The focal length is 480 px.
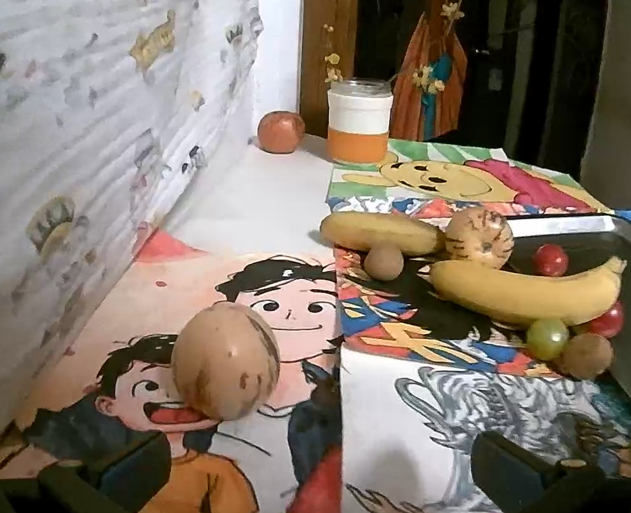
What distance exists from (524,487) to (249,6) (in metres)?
0.503

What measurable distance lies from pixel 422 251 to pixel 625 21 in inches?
62.24

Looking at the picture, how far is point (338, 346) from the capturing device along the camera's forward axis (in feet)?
0.859

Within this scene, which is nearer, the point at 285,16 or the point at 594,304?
the point at 594,304

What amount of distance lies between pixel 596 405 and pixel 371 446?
0.455 ft

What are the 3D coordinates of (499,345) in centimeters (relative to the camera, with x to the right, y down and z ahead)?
(11.4, 5.3, 27.1)

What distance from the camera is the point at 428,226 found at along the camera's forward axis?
0.365m

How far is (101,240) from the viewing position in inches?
8.84

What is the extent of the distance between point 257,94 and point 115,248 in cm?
49.7

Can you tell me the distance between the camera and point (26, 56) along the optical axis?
0.144m

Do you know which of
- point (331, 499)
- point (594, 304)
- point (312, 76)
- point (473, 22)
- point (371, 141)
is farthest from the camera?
point (473, 22)

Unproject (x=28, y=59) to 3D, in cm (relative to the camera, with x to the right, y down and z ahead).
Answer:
(-10.9, -8.0, 14.5)

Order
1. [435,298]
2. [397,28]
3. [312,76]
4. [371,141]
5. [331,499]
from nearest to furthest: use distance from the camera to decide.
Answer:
[331,499]
[435,298]
[371,141]
[312,76]
[397,28]

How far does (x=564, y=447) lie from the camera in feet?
0.632

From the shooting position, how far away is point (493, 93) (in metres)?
1.917

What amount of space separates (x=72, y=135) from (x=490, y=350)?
253 mm

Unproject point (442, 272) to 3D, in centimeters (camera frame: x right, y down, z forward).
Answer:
(8.5, 0.9, 31.0)

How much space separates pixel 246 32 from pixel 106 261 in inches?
13.17

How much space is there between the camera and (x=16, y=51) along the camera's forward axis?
13.7cm

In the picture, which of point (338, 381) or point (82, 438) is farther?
point (338, 381)

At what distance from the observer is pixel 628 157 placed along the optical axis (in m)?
1.285

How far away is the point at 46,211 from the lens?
17.0cm

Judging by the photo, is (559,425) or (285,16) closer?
(559,425)
